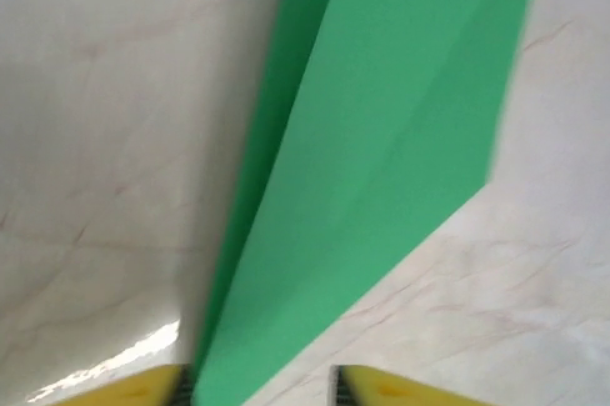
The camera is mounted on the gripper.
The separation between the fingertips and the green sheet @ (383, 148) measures 7.9 centimetres.
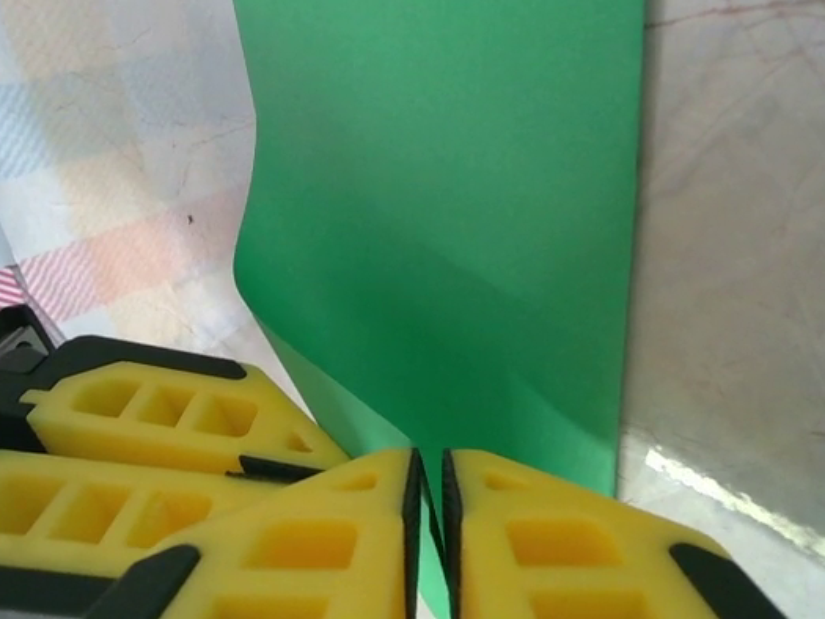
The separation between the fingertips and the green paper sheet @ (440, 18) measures 6.9 centimetres.
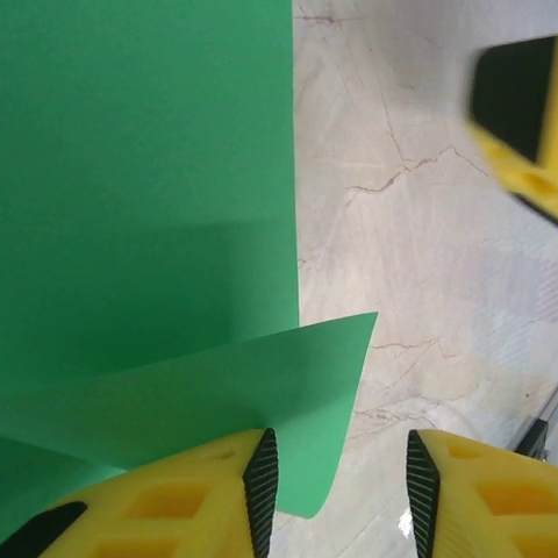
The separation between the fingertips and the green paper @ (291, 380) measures 3.3 centimetres.
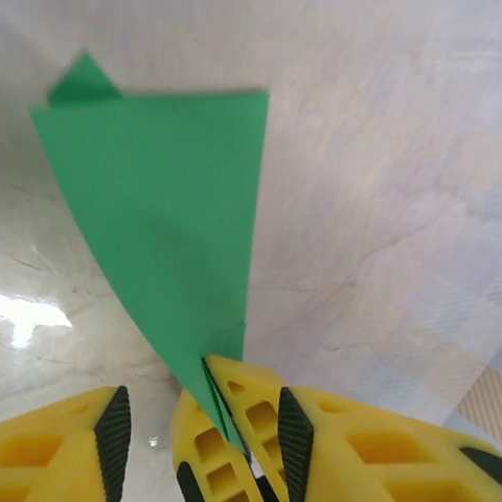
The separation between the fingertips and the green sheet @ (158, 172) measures 7.7 centimetres.
